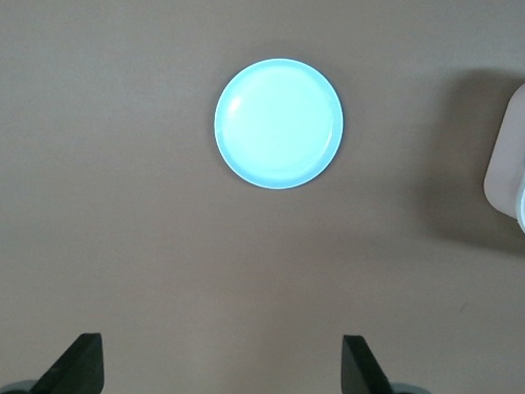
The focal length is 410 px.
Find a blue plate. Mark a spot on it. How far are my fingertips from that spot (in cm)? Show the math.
Where the fingertips would meet: at (221, 358), depth ≈ 16.4 cm
Blue plate: at (278, 121), depth ≈ 59.9 cm
Forward = object depth − fingertip depth = 59.9 − 16.4 = 43.5 cm
Right of the fingertips ≈ 5.6 cm
Down from the fingertips ≈ -18.5 cm
Distance = √(forward² + right² + down²) = √(43.5² + 5.6² + (-18.5)²) = 47.6 cm
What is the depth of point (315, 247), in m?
0.638
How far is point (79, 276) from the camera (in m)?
0.670
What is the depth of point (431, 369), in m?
0.666
